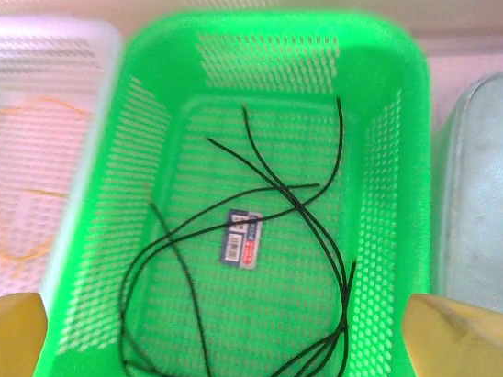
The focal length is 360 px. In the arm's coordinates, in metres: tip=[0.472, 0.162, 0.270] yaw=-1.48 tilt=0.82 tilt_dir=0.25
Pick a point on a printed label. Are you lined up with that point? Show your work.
Printed label: pixel (241, 237)
Spot straight below the gripper: (269, 311)
Offset right in the picture ≈ -0.024 m
Offset up in the picture ≈ 0.068 m
Picture right, in the arm's axes = (cos(yaw), sin(yaw)) = (cos(-1.48), sin(-1.48)) = (0.091, -0.996)
Picture up, in the arm's axes = (-sin(yaw), cos(yaw)) = (0.996, 0.091)
Move = offset right * picture right + offset up * picture up = -0.024 * (0.091, -0.996) + 0.068 * (0.996, 0.091) = (0.066, 0.030) m
Goal = tip + move = (0.472, 0.162) + (0.066, 0.030) = (0.538, 0.192) m
Distance to move = sqrt(0.066^2 + 0.030^2) = 0.072 m
Lined up (within 0.02 m)? 0.072 >= 0.02, so no
